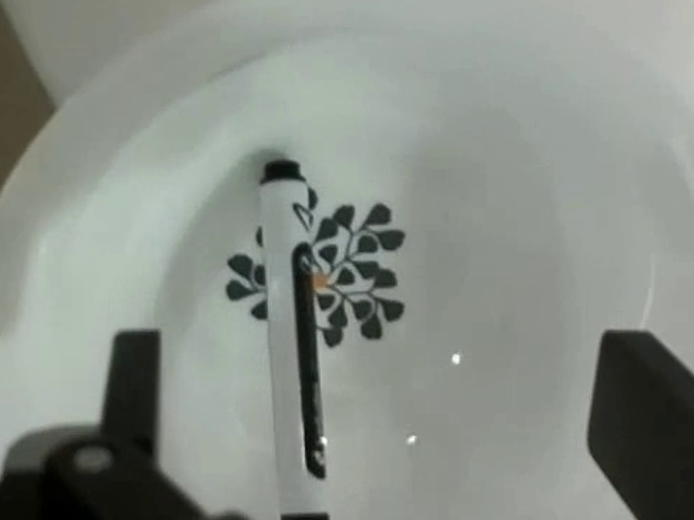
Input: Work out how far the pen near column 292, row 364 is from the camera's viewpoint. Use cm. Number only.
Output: 21.9
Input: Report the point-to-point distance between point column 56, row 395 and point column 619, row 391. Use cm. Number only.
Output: 11.4
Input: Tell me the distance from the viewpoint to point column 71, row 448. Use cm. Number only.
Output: 11.9
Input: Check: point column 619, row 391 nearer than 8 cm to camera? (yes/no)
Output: no
